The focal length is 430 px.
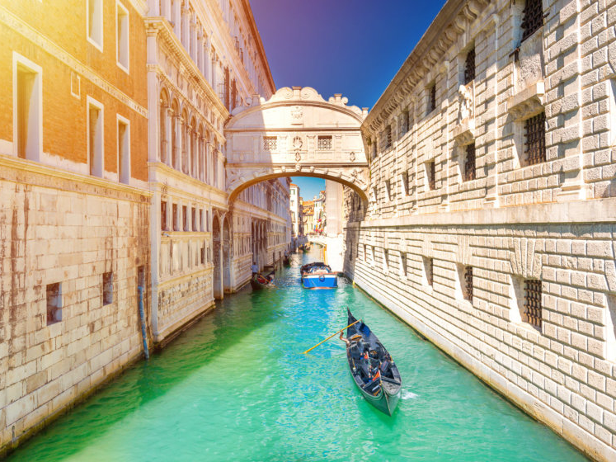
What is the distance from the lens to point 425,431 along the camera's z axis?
7.88m

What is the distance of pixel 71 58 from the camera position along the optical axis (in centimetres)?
821

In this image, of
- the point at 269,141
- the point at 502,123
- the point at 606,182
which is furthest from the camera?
the point at 269,141

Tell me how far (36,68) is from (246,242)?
21.6 m

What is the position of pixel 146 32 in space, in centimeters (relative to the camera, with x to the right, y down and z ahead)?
(-464, -570, 1215)

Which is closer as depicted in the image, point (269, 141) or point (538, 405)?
point (538, 405)

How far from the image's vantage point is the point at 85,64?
8.74 m

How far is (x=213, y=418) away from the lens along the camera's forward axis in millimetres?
8438

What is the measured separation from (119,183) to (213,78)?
1104 cm

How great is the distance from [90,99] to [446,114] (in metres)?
9.28

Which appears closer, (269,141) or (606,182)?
(606,182)

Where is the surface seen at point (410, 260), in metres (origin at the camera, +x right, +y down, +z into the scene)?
(3.78, 1.08, 15.77)

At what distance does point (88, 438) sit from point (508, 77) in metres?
10.7

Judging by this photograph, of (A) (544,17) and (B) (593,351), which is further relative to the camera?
(A) (544,17)

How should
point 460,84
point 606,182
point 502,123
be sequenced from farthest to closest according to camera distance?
point 460,84 → point 502,123 → point 606,182

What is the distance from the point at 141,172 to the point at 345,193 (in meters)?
21.6

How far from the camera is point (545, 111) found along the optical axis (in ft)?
25.5

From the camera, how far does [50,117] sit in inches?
300

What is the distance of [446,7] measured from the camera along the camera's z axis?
448 inches

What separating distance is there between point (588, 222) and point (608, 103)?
1741 mm

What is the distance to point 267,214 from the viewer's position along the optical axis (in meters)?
38.8

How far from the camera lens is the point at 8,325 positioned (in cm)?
654

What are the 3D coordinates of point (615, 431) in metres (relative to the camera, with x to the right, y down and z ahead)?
(4.20, 2.74, 5.85)
